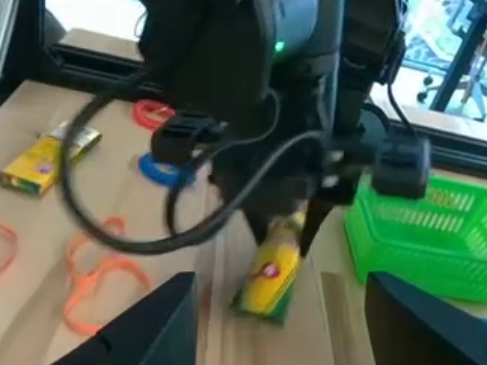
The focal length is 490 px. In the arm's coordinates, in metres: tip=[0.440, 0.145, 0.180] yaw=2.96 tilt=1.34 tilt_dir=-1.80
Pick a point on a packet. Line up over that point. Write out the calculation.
Packet: at (269, 276)
Going straight down, the gripper lands: below the picture
Offset right in the picture ≈ 0.034 m
Offset up in the picture ≈ 0.174 m
Picture right, in the arm's axes = (cos(yaw), sin(yaw)) = (cos(2.96), sin(2.96)) = (-0.984, 0.181)
Picture up, in the arm's axes = (-sin(yaw), cos(yaw)) = (-0.181, -0.984)
Move = offset right × picture right + offset up × picture up = 0.034 × (-0.984, 0.181) + 0.174 × (-0.181, -0.984) = (-0.065, -0.165) m
Target = tip + move = (0.440, 0.145) + (-0.065, -0.165) = (0.375, -0.020) m
Distance to move = √((-0.065)² + (-0.165)²) = 0.177 m
Lined up already (within 0.02 m)? 0.177 ≥ 0.02, so no
